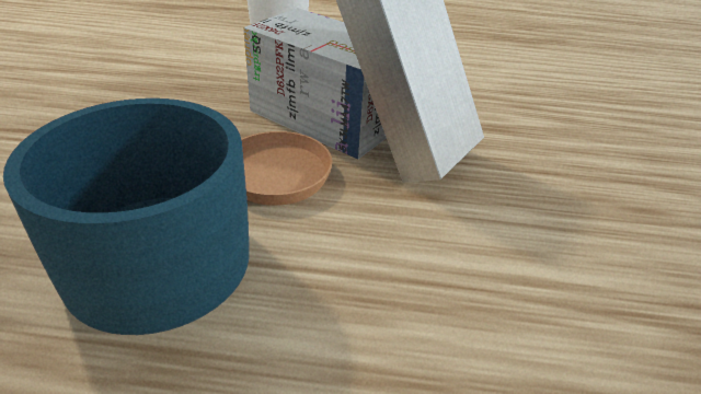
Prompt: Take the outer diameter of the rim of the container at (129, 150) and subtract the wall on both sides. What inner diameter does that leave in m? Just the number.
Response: 0.068

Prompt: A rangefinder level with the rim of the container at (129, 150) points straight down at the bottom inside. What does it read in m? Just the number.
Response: 0.048

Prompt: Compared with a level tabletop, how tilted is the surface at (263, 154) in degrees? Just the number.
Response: 0

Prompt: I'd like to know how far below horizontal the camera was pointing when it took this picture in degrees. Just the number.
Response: 38

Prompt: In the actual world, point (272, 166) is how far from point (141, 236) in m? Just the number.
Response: 0.116

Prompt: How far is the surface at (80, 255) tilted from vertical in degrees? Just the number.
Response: 1

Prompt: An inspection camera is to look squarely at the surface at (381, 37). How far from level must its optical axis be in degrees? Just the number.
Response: 0

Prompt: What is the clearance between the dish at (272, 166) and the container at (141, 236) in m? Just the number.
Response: 0.011

